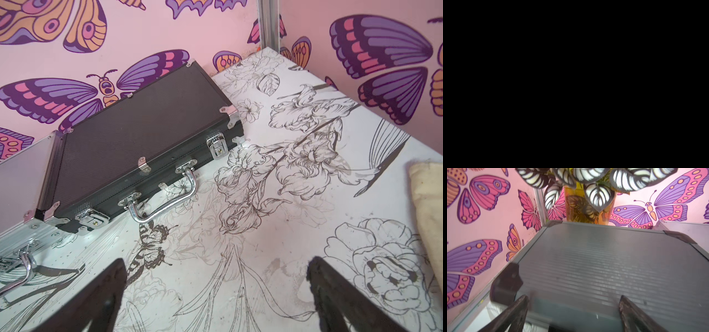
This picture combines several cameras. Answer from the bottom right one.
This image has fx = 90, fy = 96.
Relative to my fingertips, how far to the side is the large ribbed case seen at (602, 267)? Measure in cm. right 4.5 cm
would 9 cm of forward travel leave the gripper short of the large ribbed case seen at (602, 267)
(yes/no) no
